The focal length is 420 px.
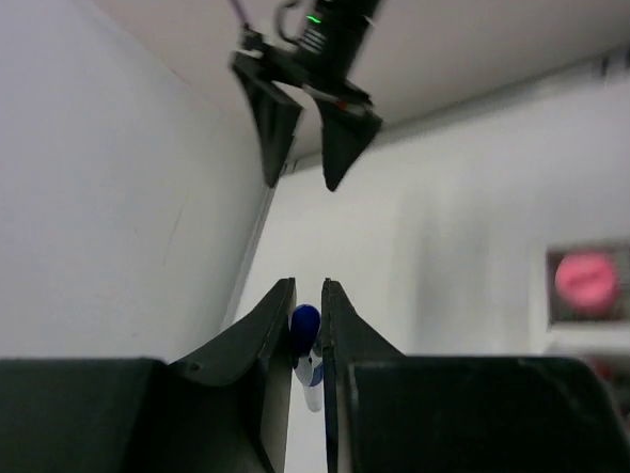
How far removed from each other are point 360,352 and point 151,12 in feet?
2.67

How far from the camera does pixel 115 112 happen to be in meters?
0.72

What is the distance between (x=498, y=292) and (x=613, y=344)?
0.21 meters

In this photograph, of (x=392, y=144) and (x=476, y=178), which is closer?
(x=476, y=178)

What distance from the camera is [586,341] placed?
0.32 m

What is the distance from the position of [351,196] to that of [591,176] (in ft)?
1.24

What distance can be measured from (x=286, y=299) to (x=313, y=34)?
295 mm

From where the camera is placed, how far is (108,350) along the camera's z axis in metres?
0.66

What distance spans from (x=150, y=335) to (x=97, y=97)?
0.41 metres

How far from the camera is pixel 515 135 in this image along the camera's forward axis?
615mm

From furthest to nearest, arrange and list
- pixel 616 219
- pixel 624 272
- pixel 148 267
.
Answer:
pixel 148 267
pixel 616 219
pixel 624 272

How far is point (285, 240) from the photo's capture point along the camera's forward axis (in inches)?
32.35

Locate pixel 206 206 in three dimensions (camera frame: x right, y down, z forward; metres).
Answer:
(-0.216, -0.059, 0.839)

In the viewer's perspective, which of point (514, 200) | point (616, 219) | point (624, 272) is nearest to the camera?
point (624, 272)

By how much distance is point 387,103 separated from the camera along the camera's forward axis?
0.81 m

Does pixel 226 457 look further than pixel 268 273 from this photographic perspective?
No

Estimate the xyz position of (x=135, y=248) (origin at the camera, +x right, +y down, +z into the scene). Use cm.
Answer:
(-30.4, 2.0, 71.3)

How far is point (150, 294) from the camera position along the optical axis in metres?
0.72

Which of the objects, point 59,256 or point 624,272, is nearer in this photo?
point 624,272

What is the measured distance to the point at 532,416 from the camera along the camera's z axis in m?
0.03

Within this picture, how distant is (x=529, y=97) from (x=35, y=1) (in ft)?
2.53

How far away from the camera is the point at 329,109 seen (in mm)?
387

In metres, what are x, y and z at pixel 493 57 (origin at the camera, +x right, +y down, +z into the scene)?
(0.295, -0.296, 0.680)
